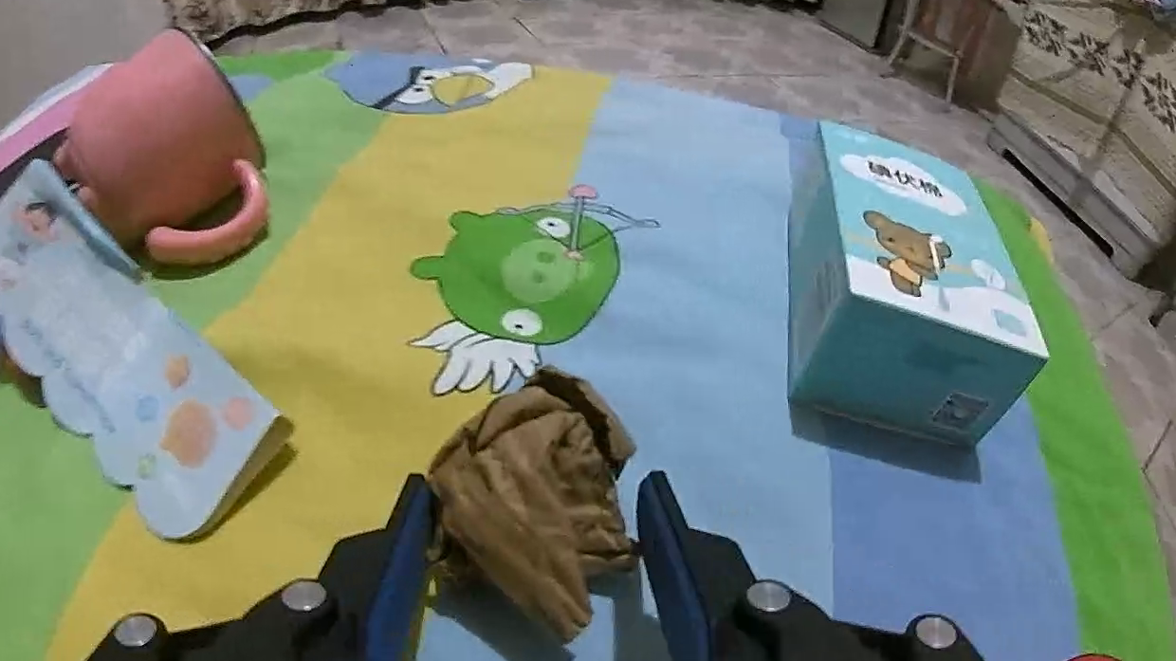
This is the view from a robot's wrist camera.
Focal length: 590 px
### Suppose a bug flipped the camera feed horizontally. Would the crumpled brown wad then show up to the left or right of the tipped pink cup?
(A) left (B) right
(A)

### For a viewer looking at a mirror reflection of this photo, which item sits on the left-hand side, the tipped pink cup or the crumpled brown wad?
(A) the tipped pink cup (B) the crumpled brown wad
(B)

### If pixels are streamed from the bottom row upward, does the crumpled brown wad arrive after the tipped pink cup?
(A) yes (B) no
(B)

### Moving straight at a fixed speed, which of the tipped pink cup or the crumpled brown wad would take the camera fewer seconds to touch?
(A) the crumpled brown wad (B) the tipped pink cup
(A)

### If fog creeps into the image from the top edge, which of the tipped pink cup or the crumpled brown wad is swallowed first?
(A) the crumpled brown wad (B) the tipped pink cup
(B)

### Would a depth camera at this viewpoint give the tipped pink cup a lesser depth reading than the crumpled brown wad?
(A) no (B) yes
(A)

